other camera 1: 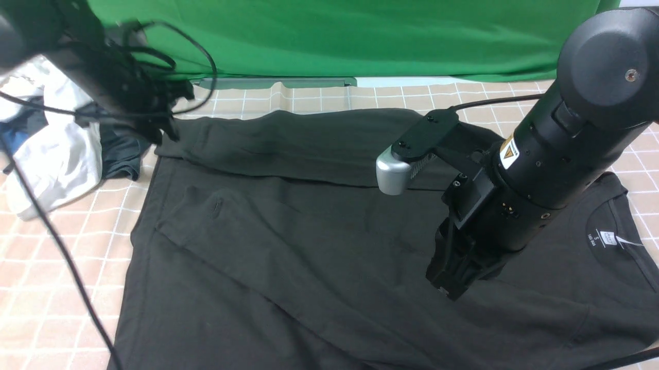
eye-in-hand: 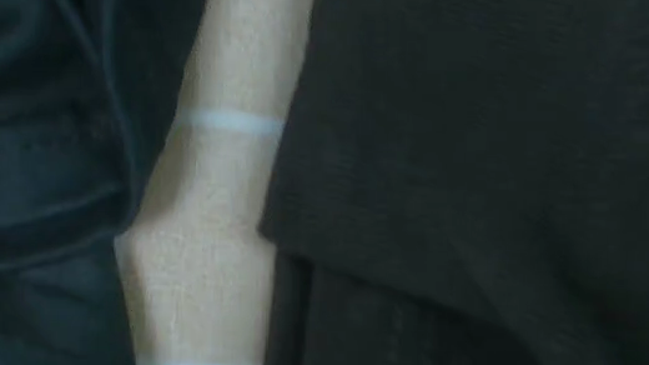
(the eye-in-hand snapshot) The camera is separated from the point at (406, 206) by 6.8 inches.
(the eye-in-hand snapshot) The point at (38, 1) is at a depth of 6.0 inches.
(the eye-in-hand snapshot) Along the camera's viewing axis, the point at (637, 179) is 7.4 inches out.
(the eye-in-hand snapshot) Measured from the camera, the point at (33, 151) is 6.0 inches away.
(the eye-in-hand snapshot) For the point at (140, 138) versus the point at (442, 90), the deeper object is the point at (442, 90).
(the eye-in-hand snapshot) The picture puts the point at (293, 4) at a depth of 6.5 inches.
